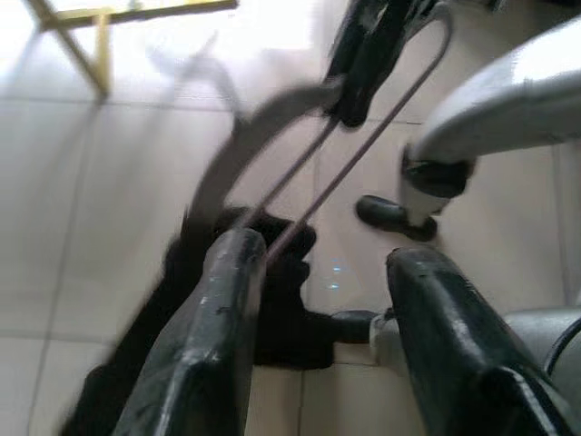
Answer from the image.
<question>camera to the surface at (525,66) distance pls
Roughly is fine. Spell it out.</question>
<answer>thirty-two centimetres</answer>
<question>camera to the surface at (191,41) distance pls
Roughly is fine. Spell it out.</question>
<answer>ninety centimetres</answer>
<question>camera to the surface at (246,292) distance pls
Roughly is fine. Spell it out.</question>
<answer>seven centimetres</answer>
<question>camera to the surface at (329,271) distance pls
Roughly is fine. Spell it out.</question>
<answer>seventy-nine centimetres</answer>
<question>camera to the surface at (468,331) distance pls
Roughly is fine. Spell it out.</question>
<answer>seven centimetres</answer>
<question>camera to the surface at (502,329) distance pls
Roughly is fine. Spell it out.</question>
<answer>seven centimetres</answer>
<question>The surface at (50,132) is how far from the camera? Roughly is fine. Spell it out.</question>
<answer>eighty-eight centimetres</answer>
<question>Report the point-to-point distance between the surface at (246,292) and the surface at (50,132). Roughly is fine. Spell it out.</question>
<answer>one hundred one centimetres</answer>
